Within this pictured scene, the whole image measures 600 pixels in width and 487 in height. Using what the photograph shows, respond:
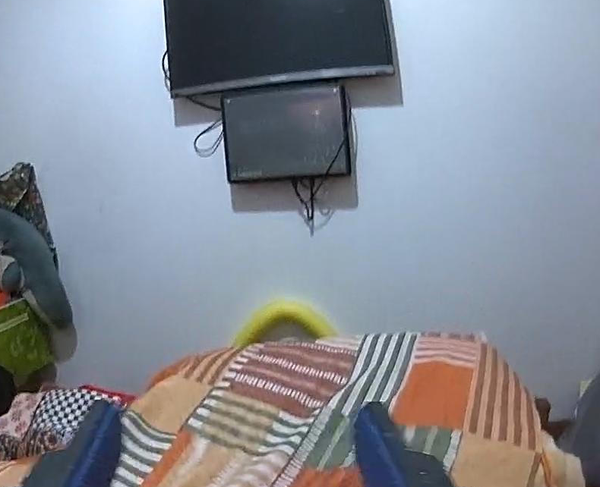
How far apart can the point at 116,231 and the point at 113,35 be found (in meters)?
0.744

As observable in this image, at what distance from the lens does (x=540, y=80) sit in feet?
4.353

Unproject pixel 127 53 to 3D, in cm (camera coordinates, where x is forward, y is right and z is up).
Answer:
(151.8, -59.5, 70.3)

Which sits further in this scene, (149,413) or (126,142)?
(126,142)

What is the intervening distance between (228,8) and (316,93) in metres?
0.409

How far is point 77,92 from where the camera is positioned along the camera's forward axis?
1.564m

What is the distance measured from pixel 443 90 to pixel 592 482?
133.2 cm

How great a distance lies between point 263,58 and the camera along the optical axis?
138.7cm

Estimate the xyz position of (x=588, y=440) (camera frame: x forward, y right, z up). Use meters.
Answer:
(1.211, 0.960, -0.587)

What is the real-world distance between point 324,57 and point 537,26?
736 mm

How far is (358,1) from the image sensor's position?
1.320m

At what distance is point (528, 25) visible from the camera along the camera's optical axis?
1.305 m

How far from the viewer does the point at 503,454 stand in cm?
56.4

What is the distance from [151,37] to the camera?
1498 millimetres

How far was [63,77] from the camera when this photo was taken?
1.564 metres

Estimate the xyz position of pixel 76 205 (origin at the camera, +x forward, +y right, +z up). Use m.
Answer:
(1.630, -0.835, 0.158)

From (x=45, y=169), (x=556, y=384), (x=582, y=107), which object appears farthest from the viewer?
(x=45, y=169)

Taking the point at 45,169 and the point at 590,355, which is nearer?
the point at 590,355

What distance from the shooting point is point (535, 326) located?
1.440m

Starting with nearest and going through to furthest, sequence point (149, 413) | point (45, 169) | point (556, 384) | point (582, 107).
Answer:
1. point (149, 413)
2. point (582, 107)
3. point (556, 384)
4. point (45, 169)

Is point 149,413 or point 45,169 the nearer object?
point 149,413

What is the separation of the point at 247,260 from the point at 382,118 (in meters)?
0.641

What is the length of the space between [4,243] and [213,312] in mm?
836
